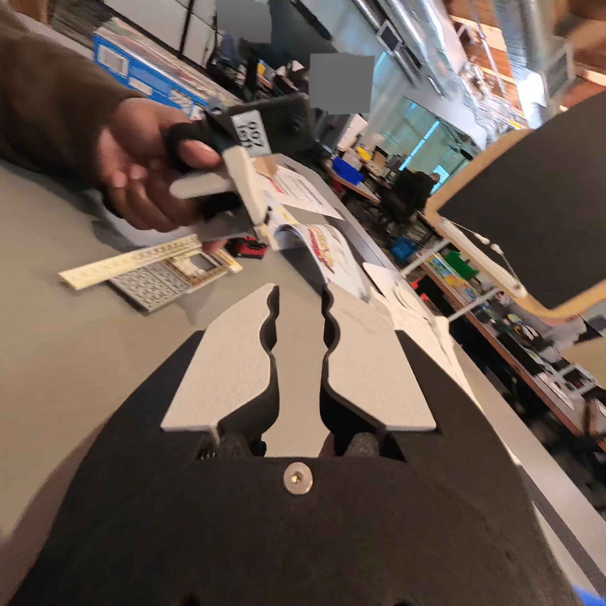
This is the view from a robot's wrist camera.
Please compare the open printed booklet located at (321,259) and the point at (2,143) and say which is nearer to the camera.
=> the point at (2,143)
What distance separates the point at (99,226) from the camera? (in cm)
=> 24.2 cm
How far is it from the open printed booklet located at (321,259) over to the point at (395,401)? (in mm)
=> 321 mm
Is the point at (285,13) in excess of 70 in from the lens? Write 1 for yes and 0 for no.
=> 1
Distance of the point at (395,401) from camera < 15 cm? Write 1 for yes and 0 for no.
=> 1
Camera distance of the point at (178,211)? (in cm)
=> 21.2 cm
